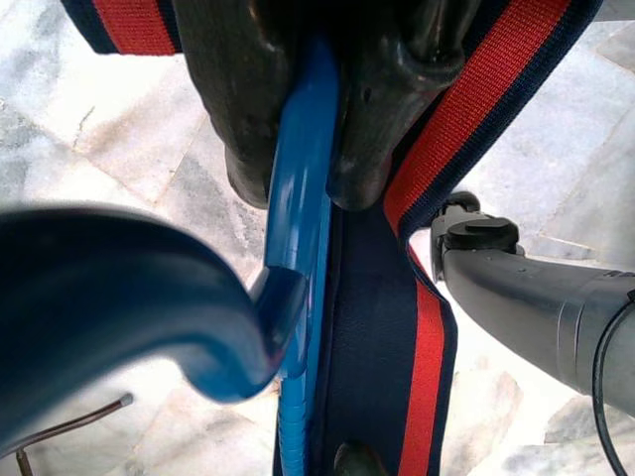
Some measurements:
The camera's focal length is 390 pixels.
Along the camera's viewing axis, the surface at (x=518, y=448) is 34.7 inches out.
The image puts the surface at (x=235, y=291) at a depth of 2.5 inches.
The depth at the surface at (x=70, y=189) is 32.2 inches.
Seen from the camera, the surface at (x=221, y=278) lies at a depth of 2.4 inches.
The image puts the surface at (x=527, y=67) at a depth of 3.5 inches.
